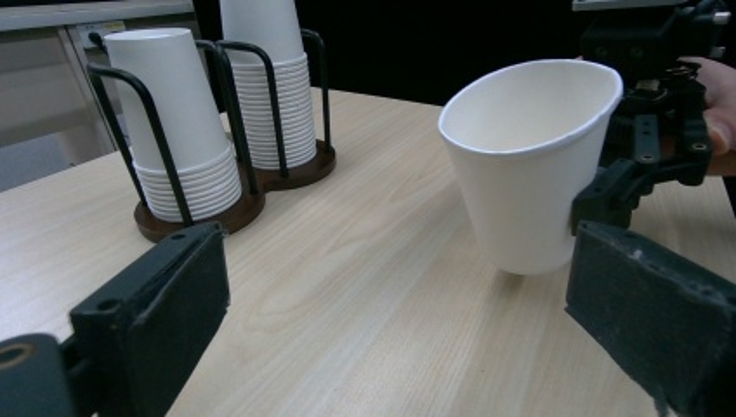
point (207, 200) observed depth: 292 mm.
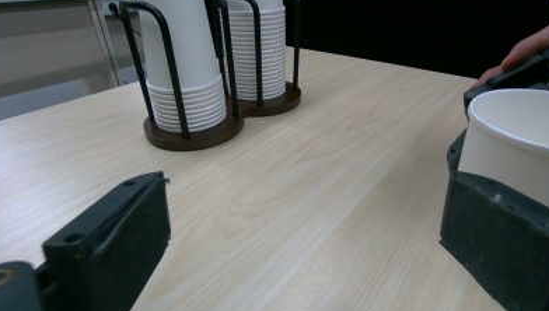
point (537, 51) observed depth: 219 mm.
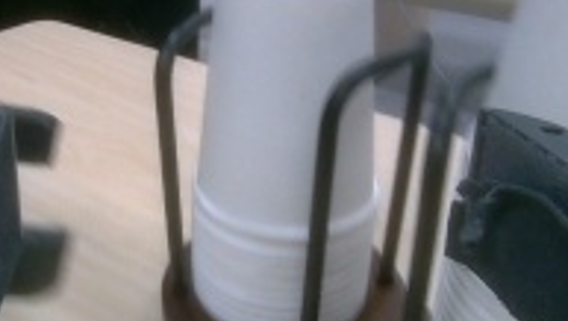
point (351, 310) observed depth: 265 mm.
